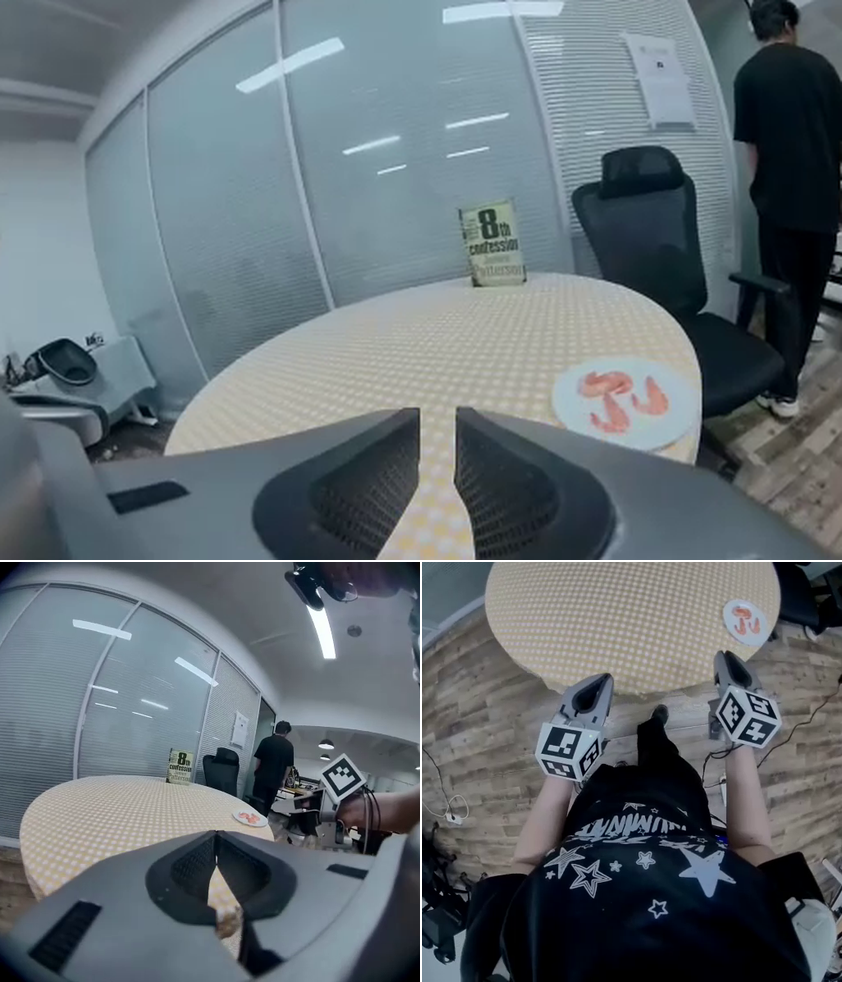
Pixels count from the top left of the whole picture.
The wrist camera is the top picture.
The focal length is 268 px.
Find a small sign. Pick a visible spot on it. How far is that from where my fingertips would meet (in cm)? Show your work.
Where the fingertips would meet: at (419, 405), depth ≈ 10.7 cm
Small sign: at (490, 247), depth ≈ 78.5 cm
Ahead = object depth - fingertip depth = 78.5 - 10.7 = 67.8 cm
Right of the fingertips ≈ 16.7 cm
Down from the fingertips ≈ -14.8 cm
Distance = sqrt(ahead^2 + right^2 + down^2) = sqrt(67.8^2 + 16.7^2 + (-14.8)^2) = 71.4 cm
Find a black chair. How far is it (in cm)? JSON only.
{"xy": [647, 225], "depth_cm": 83.5}
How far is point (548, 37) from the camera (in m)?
0.89
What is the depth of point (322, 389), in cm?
41.8
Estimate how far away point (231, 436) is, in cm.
30.5
